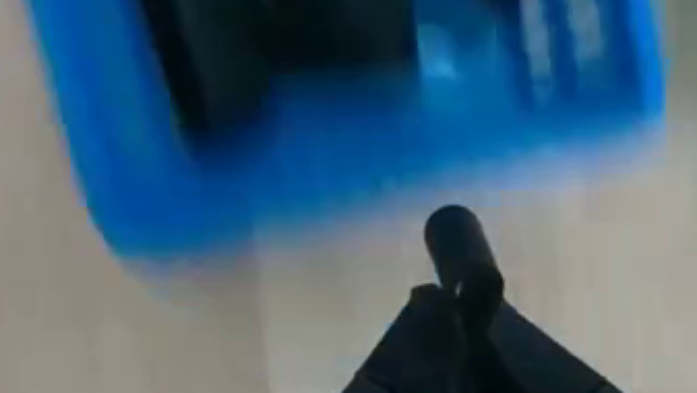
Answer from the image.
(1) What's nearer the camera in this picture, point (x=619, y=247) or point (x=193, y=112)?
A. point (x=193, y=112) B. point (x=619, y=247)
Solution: A
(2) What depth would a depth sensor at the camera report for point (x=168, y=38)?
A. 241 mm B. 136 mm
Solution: B
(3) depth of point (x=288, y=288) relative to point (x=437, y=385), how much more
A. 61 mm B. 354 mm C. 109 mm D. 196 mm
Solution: C
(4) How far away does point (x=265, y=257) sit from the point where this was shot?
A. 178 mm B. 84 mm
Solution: A
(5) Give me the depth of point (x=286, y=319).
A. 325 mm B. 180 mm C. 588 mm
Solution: B
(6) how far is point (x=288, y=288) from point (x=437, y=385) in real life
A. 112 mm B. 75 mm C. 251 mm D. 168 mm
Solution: A
